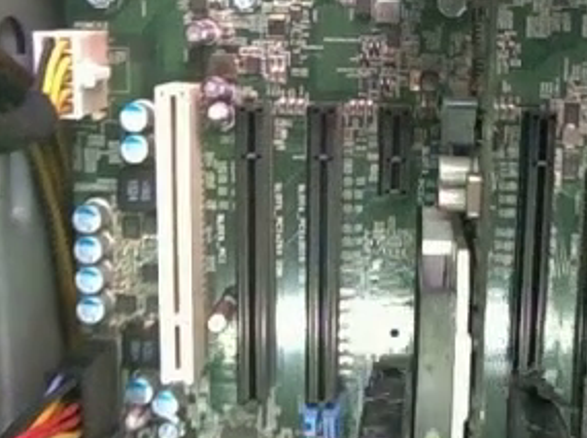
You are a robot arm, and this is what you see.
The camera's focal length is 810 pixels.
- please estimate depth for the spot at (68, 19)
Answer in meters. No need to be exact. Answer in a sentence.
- Seen from the camera, the spot at (68, 19) lies at a depth of 0.24 meters.
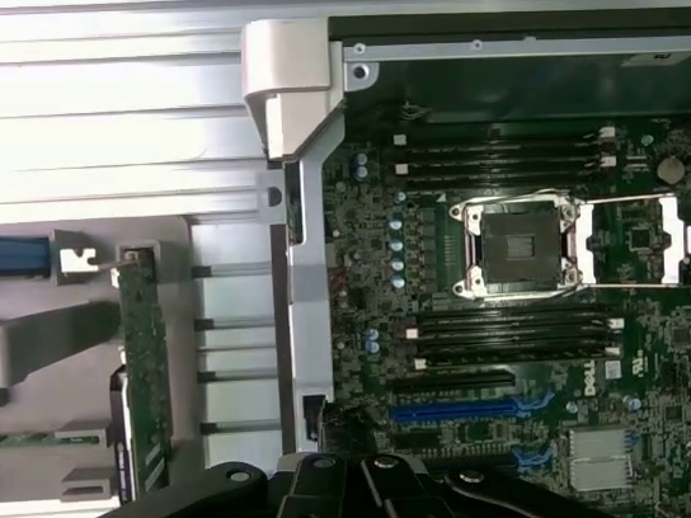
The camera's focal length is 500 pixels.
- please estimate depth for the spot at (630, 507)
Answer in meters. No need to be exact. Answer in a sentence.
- Seen from the camera, the spot at (630, 507) lies at a depth of 0.38 meters.
